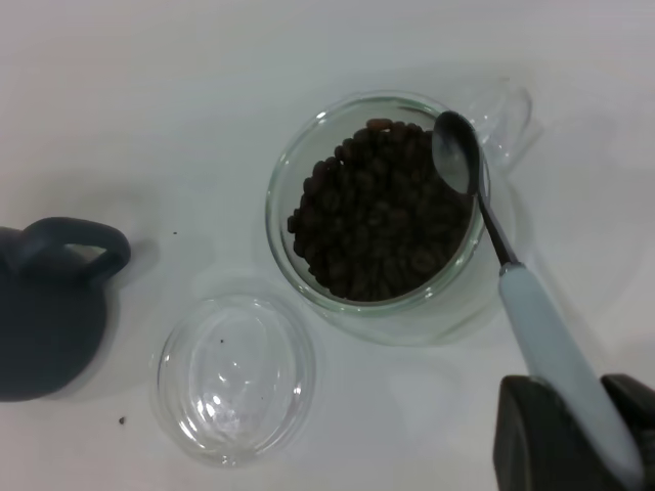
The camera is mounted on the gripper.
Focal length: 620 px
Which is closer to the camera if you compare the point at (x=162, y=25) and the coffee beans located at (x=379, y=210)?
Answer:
The coffee beans located at (x=379, y=210) is nearer the lens.
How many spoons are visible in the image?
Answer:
One spoon
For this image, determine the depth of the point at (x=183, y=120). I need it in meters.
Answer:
Roughly 0.371 meters from the viewpoint.
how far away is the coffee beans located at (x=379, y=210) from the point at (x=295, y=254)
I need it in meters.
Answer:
roughly 0.037 meters
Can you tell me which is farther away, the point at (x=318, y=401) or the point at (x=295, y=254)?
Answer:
It's the point at (x=318, y=401).
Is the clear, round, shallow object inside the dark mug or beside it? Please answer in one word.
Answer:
Beside
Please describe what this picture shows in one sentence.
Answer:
A gripper holds a spoon with a pale handle over a glass cup of dark coffee beans on a white surface, with a clear round glass object and a dark mug nearby.
